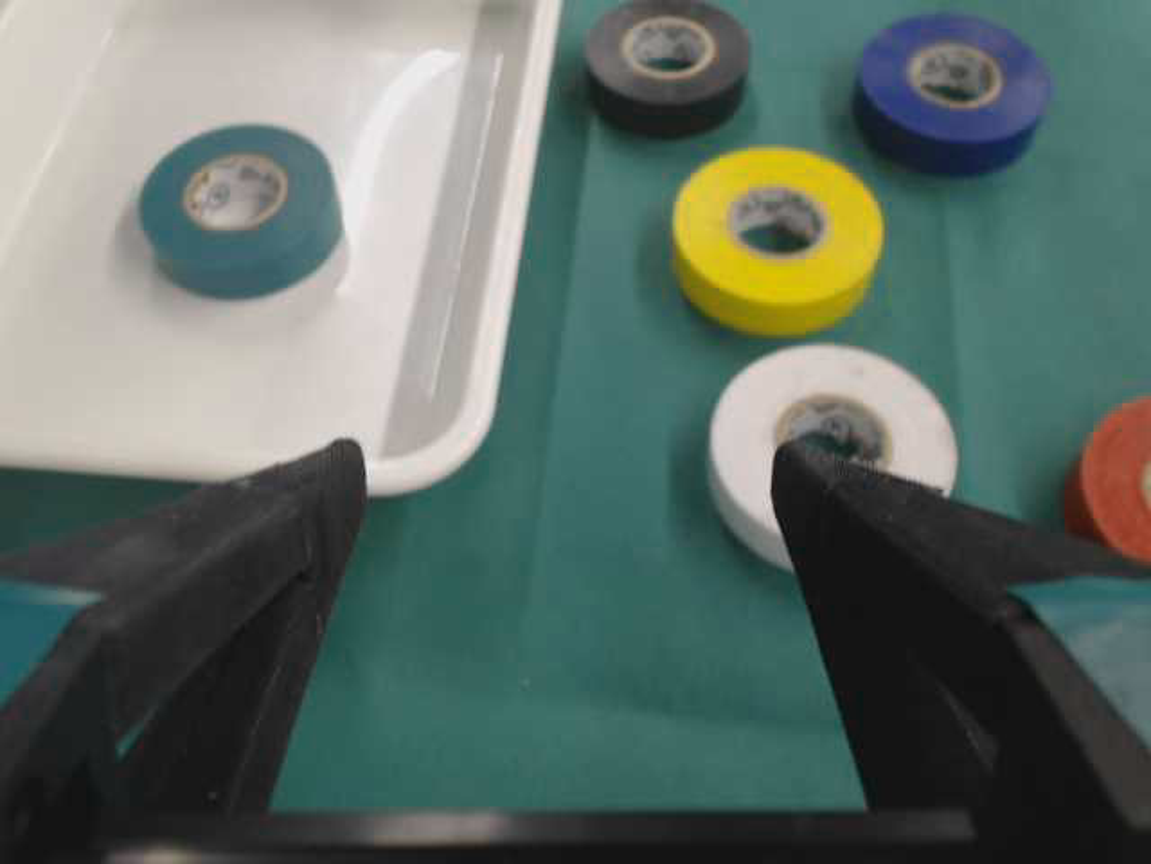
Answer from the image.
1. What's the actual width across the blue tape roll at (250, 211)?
2.8in.
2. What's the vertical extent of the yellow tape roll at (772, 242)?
0.8in.
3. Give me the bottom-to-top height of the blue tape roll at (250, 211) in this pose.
1.0in.
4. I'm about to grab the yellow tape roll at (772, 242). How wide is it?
2.9in.
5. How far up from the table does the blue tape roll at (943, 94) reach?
0.8in.
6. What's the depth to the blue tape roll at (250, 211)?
16.9in.
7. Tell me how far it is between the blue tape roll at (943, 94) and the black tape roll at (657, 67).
4.7in.
